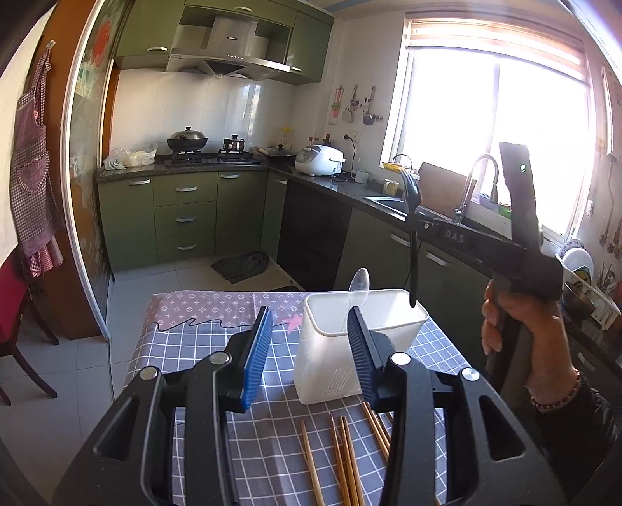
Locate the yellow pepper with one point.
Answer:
Yellow pepper not found.
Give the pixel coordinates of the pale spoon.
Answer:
(360, 278)
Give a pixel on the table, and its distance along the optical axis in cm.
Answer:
(202, 341), 34.9 cm
